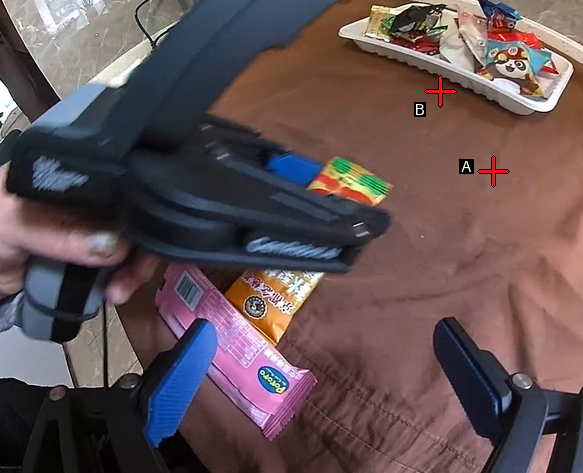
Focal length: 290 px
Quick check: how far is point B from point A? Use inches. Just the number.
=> 4.5
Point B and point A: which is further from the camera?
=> point B
